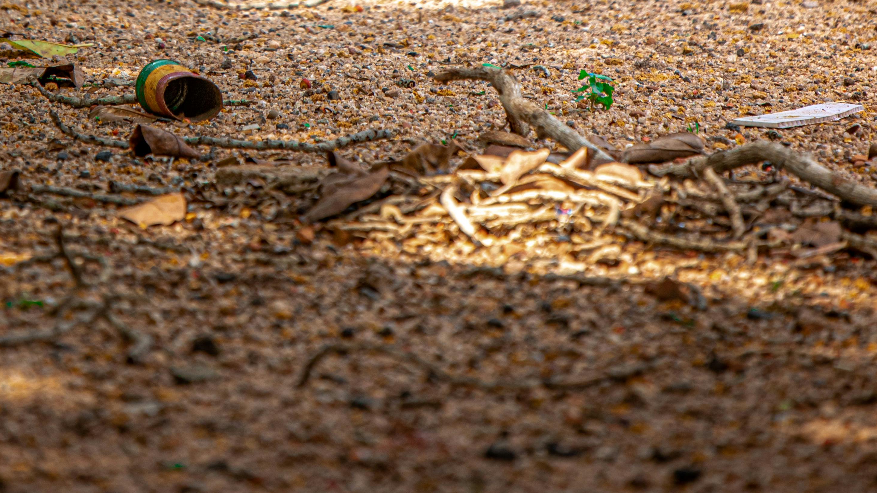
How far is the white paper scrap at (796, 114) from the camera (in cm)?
796.5
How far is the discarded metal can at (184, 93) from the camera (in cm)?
785.5
